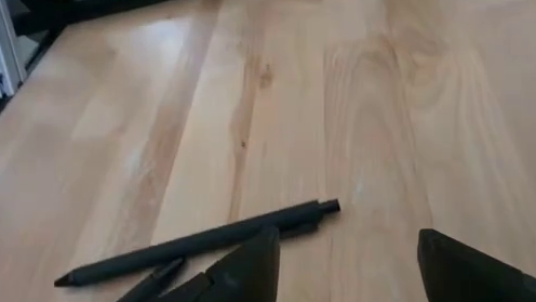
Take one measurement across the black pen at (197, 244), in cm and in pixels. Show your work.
Actual size ≈ 15.0 cm
Endpoints: (55, 281), (340, 209)
Size in the image = √((340 - 55)² + (281 - 209)²) = 294 px
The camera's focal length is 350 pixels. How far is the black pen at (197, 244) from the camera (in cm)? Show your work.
Depth = focal length × actual size / size in the image = 350 × 15.0 / 294 = 17.9 cm
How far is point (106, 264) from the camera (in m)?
0.170
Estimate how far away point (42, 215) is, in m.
0.210
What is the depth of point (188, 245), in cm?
16.8
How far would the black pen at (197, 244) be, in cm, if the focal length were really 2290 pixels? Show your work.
Depth = focal length × actual size / size in the image = 2290 × 15.0 / 294 = 116.8 cm
